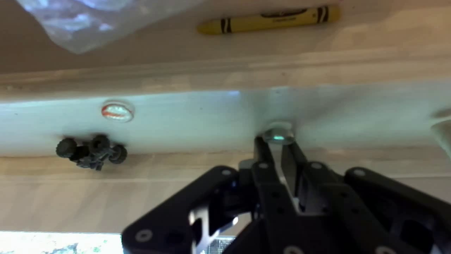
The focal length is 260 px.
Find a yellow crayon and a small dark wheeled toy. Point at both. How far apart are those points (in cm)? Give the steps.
Yellow crayon: pixel (325, 14), depth ≈ 15.8 cm
Small dark wheeled toy: pixel (88, 154), depth ≈ 17.2 cm
Offset in the image plane ≈ 17.5 cm
Depth offset = 17.2 − 15.8 = 1.4 cm
Distance = √(offset in the image plane² + depth offset²) = √(17.5² + 1.4²) = 17.6 cm
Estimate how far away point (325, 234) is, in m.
0.086
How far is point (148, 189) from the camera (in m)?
0.193
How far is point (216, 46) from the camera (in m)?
0.173
